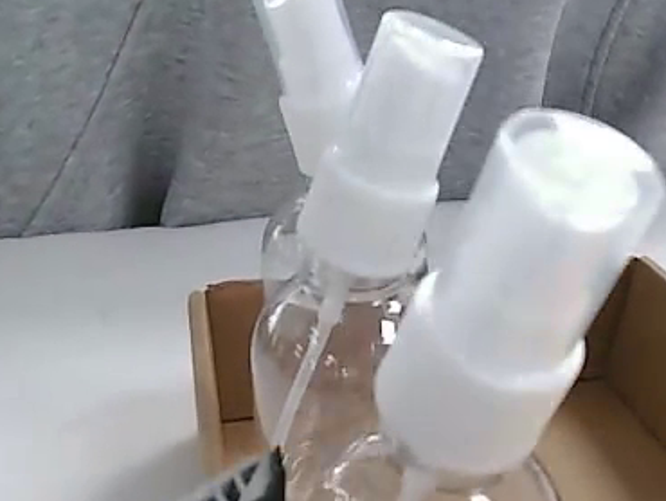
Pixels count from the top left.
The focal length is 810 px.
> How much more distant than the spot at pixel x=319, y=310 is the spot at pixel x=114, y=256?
Roughly 21 cm.
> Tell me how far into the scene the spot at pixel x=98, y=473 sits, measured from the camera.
It's 24 cm away.
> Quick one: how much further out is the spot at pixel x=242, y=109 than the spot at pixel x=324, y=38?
Approximately 18 cm.
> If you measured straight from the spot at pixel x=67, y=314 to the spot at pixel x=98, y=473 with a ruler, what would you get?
Straight line: 9 cm.
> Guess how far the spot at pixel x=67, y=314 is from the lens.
The camera is 32 cm from the spot at pixel x=67, y=314.
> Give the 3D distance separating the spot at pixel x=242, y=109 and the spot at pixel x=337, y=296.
The distance is about 21 cm.
